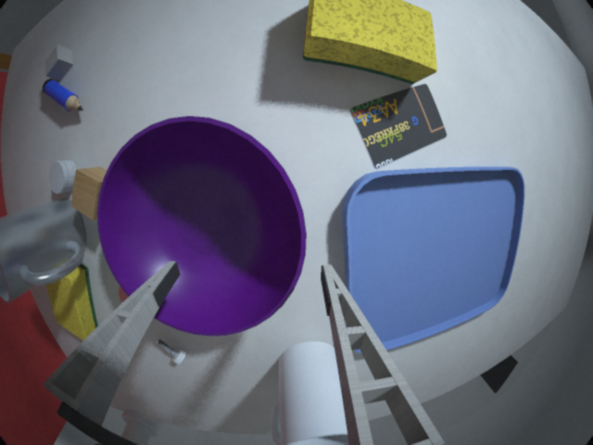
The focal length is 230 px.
* **the bowl at [203, 223] depth (from camera):** 17.3 cm
* **the sponge at [372, 37]/the bolt at [177, 355] closer to camera:** The sponge
* **range the sponge at [372, 37] to pixel [534, 227]:** 35.3 cm
* **the cube at [87, 190] z-depth:** 12.9 cm
* **depth at the tray at [430, 246]:** 19.5 cm
